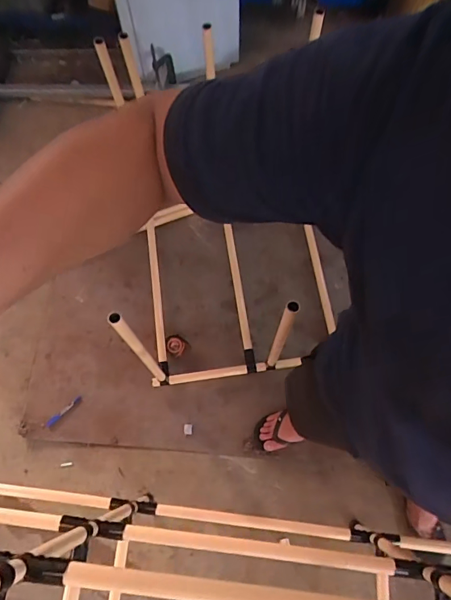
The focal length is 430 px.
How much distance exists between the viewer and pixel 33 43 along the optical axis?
235.3cm

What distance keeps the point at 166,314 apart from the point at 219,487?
2.005 feet

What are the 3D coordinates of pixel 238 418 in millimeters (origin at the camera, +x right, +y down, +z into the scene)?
(45, 402, 1447)

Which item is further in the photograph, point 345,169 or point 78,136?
point 78,136

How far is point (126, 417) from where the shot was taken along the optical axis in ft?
4.687

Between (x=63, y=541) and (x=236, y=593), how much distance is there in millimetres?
358

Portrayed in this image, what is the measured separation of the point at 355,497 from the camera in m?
1.375

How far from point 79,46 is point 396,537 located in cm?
267.2

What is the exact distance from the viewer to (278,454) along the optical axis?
1409 millimetres

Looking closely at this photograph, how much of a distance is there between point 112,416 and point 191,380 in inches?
11.48

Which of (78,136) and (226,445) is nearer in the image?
(78,136)

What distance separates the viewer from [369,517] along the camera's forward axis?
1.353 metres

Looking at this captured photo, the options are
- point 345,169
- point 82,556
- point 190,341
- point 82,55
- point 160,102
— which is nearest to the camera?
point 345,169

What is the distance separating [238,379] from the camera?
147.1cm

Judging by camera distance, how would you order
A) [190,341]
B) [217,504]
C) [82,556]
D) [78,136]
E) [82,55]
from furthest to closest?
[82,55] > [190,341] > [217,504] > [82,556] > [78,136]

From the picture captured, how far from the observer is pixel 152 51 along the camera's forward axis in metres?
1.872

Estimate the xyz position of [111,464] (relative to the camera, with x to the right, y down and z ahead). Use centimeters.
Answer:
(-37.2, 53.7, 139.4)

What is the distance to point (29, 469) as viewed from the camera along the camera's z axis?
1408 mm

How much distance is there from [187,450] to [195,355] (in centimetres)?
31.6

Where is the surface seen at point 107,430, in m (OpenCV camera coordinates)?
(-0.394, 0.435, 1.425)

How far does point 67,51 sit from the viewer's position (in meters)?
2.344

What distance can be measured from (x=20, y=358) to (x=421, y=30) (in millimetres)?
1564

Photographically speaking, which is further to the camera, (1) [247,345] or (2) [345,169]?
(1) [247,345]
